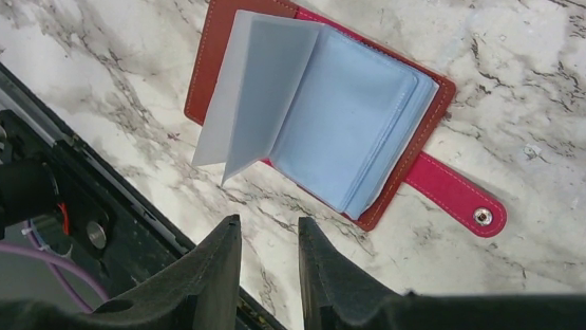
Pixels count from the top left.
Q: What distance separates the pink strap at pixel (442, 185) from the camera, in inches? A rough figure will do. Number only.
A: 9
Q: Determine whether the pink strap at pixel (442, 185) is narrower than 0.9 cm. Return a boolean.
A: False
